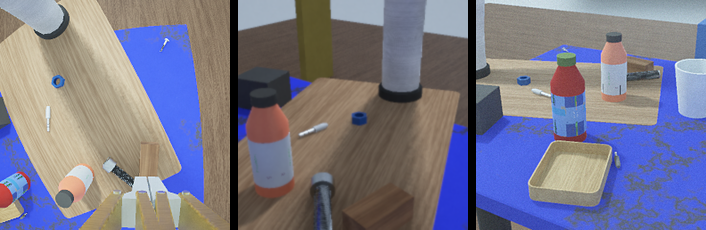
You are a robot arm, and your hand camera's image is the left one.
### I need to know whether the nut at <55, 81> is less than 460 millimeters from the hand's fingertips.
yep

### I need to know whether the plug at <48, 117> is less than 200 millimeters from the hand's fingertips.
nope

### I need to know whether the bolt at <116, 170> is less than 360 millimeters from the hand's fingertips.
yep

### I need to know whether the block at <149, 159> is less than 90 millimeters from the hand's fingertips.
nope

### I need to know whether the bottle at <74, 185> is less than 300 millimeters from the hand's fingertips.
yep

